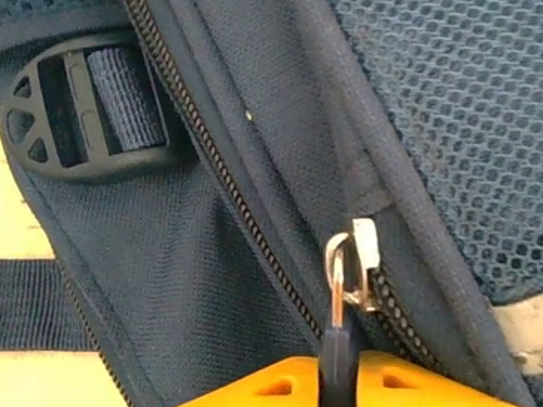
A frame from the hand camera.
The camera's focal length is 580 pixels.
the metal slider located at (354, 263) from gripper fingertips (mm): 22
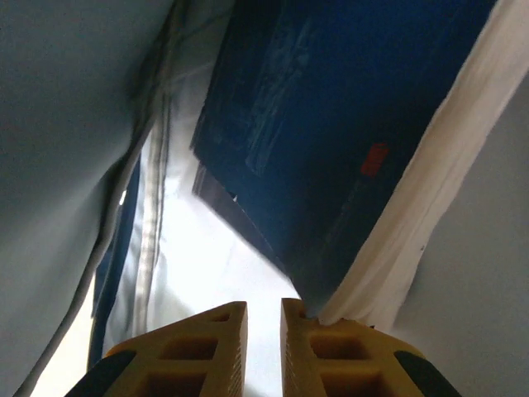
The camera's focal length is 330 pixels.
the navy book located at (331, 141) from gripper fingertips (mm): 52
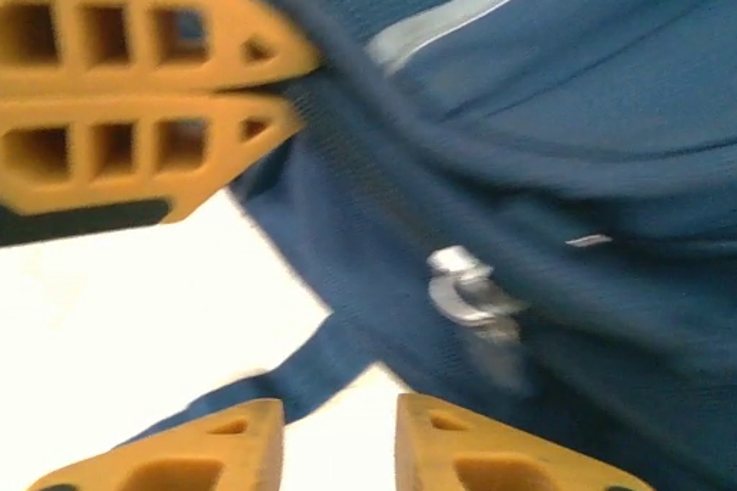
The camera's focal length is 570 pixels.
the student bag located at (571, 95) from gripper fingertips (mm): 62
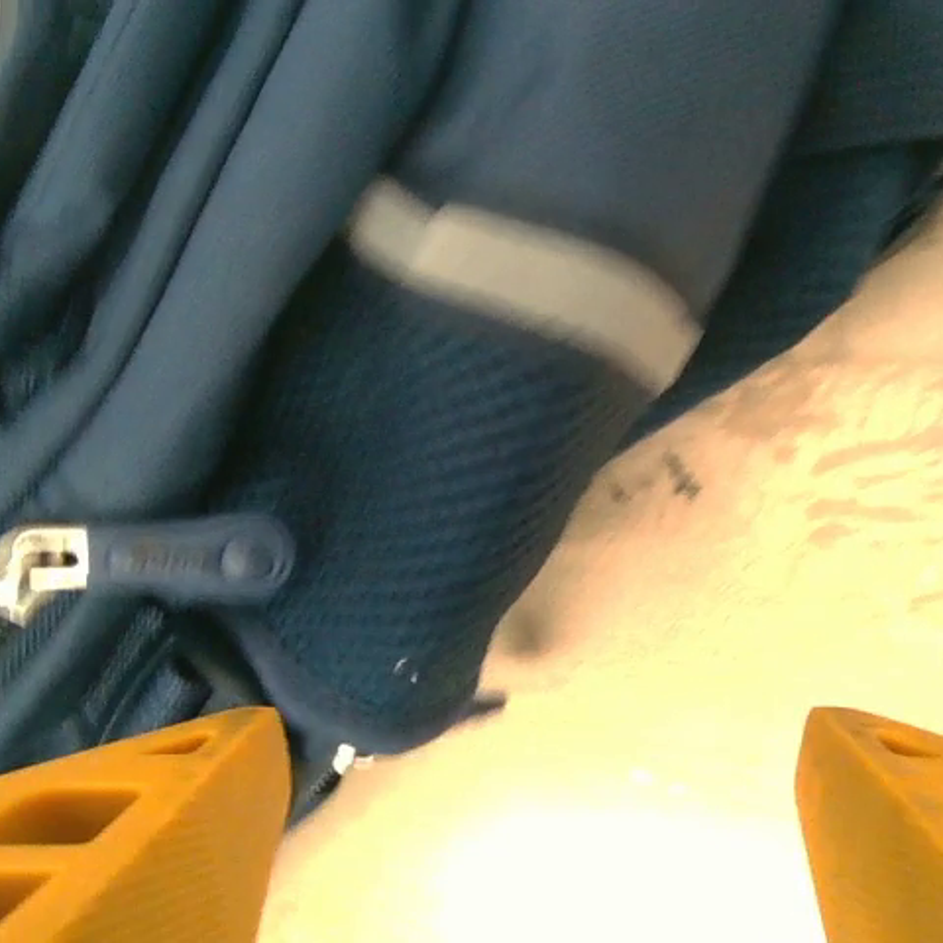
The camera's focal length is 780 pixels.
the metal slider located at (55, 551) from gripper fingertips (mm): 82
